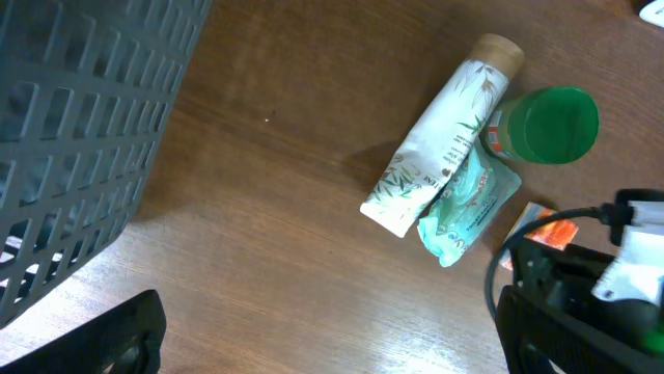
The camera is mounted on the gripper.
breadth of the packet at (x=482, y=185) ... 5.7 cm.
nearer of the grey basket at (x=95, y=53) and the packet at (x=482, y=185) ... The grey basket.
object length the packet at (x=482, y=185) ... 11.8 cm.
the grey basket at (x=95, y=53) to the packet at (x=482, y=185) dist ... 31.5 cm.
